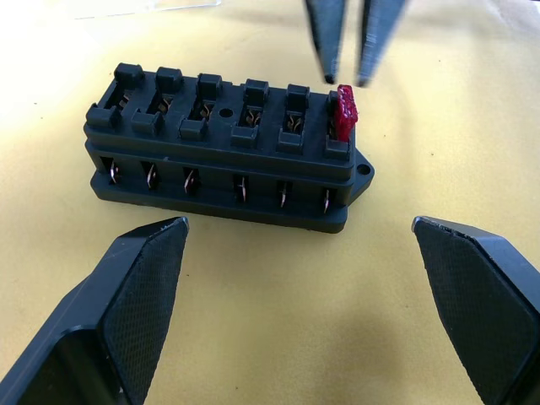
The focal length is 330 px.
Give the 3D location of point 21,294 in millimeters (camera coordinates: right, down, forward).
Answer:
(-83, 31, 109)

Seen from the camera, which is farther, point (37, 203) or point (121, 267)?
point (37, 203)

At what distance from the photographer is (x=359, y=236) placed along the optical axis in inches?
4.95

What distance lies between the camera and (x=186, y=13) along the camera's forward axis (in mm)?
200

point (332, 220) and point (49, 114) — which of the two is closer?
point (332, 220)

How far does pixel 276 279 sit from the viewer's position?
115mm

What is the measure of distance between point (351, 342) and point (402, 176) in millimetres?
74

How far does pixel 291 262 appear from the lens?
0.12 m

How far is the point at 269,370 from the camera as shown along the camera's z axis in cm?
9.8

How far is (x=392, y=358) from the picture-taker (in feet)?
0.33

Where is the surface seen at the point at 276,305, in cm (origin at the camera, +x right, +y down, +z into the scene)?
(0.2, 3.4, 10.9)

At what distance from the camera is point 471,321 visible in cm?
7.4

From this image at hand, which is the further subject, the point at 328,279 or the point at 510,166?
the point at 510,166

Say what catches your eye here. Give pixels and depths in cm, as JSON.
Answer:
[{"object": "red fuse", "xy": [345, 112], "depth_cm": 11.0}]

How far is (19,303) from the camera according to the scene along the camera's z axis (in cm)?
10.7

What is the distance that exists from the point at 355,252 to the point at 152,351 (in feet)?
0.25

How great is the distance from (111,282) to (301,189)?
0.07 m

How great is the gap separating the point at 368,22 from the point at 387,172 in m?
0.07
